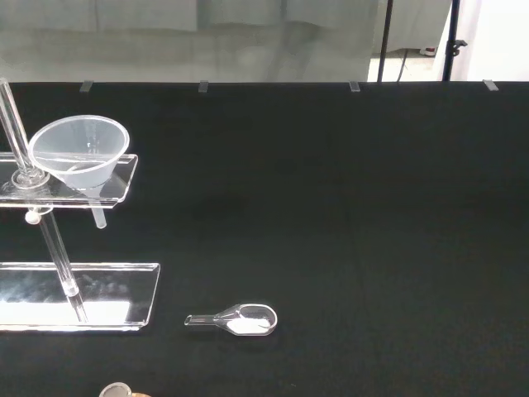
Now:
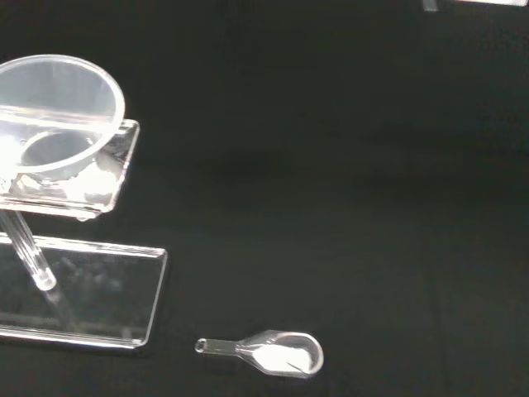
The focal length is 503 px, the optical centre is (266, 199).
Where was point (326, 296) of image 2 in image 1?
[280, 284]
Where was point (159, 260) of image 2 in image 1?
[154, 271]
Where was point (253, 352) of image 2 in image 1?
[226, 321]
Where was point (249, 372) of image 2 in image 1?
[225, 338]
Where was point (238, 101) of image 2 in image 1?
[209, 163]
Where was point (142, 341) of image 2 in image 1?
[145, 323]
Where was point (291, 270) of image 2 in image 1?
[253, 270]
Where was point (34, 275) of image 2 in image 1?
[63, 283]
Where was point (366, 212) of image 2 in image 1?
[308, 228]
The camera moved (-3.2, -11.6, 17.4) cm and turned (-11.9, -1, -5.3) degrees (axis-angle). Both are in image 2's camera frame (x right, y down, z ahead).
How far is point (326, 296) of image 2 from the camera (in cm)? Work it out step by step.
Match in image 1: (280, 284)
Lens distortion: small
With the camera's turn undone = (280, 284) rotated by (11.9, 1, 5.3) degrees = (286, 180)
Disparity in y = 180 - 296 = -116 px
Pixels from centre = 180 - 199 = -19 px
Depth = (focal length × move down - pixels from centre × move ahead) / disparity = (503 × (-11.6) - (-19) × 17.4) / (-116) = (-5834.8 - (-330.6)) / (-116) = -5504.2 / (-116) = 47.4 cm
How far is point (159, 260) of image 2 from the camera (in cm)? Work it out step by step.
Match in image 1: (154, 271)
Lens distortion: small
With the camera's turn undone = (154, 271) rotated by (11.9, 1, 5.3) degrees = (163, 156)
Disparity in y = 156 - 260 = -104 px
Pixels from centre = 156 - 199 = -43 px
Depth = (focal length × move down - pixels from centre × move ahead) / disparity = (503 × (-11.6) - (-43) × 17.4) / (-104) = (-5834.8 - (-748.2)) / (-104) = -5086.6 / (-104) = 48.9 cm
